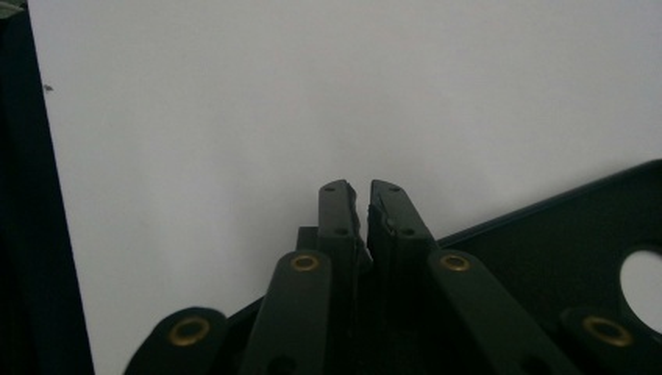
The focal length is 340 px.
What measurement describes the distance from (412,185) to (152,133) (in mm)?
92

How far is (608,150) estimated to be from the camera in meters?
0.141

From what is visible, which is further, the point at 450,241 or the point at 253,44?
the point at 253,44

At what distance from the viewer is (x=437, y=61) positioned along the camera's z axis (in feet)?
0.480

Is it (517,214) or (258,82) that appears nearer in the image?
(517,214)

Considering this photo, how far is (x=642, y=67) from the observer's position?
0.523 ft

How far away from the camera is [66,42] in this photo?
0.410ft

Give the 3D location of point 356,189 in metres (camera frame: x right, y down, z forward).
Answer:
(0.008, 0.001, 0.107)

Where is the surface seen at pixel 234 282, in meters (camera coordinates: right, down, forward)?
(-0.026, 0.026, 0.092)

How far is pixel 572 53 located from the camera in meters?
0.157

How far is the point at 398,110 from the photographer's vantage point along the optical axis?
13.5 cm

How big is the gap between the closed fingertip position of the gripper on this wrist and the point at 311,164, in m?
0.022

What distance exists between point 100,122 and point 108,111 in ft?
0.044

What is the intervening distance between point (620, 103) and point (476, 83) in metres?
0.067

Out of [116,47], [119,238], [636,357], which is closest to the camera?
[636,357]

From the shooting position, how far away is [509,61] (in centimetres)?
15.1

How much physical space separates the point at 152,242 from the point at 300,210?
0.042 meters

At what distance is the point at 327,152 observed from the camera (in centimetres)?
12.5

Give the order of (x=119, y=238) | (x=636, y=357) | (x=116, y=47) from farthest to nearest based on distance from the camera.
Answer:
(x=116, y=47) → (x=119, y=238) → (x=636, y=357)

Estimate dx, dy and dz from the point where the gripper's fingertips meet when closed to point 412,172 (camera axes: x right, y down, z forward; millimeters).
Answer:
(22, -12, 15)

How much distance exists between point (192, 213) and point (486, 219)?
3.65 inches

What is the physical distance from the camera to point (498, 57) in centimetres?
15.1

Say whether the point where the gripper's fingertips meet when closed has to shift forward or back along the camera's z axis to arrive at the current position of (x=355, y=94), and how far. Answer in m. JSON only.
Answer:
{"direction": "forward", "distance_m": 0.023}

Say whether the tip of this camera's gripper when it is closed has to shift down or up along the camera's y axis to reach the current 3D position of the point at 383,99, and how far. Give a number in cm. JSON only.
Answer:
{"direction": "up", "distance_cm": 4.2}

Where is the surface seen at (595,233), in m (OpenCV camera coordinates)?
(0.085, 0.015, 0.108)

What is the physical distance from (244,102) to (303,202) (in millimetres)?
51
